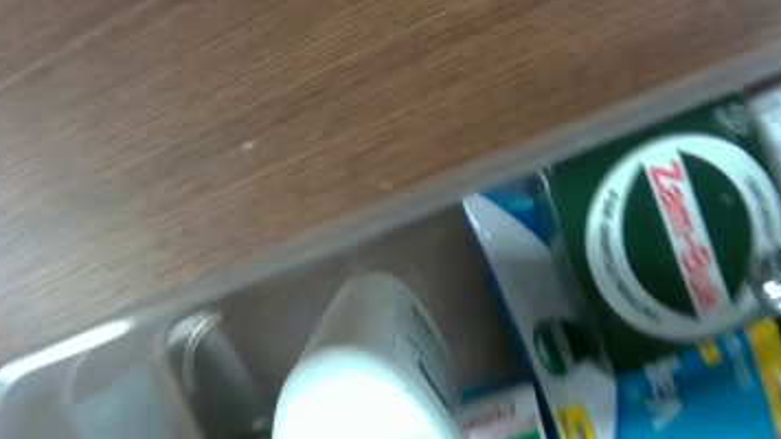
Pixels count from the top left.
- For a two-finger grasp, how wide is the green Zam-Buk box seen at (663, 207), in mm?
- 62 millimetres.
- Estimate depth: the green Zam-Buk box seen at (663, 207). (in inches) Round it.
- 8 inches.
